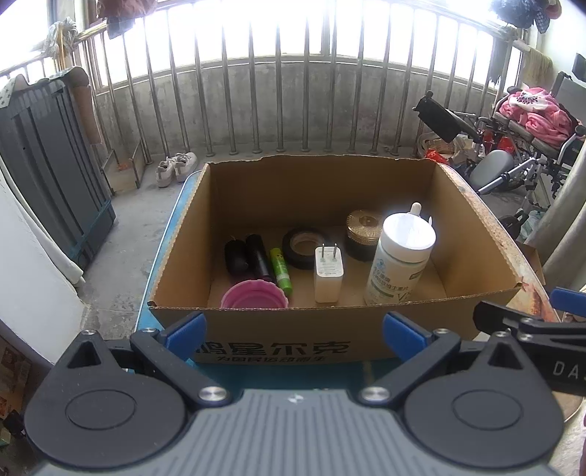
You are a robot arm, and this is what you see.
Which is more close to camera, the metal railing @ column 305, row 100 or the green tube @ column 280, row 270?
the green tube
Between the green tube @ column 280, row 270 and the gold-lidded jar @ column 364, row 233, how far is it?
11.6 cm
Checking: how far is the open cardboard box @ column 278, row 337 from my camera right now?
22.0 cm
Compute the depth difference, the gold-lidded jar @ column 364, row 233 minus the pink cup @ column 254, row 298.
6.2 cm
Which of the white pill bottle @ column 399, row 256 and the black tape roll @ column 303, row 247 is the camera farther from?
the black tape roll
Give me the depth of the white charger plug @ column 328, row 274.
28.5 cm
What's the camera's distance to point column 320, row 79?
133.8 cm
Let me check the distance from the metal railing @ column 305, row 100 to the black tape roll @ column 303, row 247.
131.7 cm
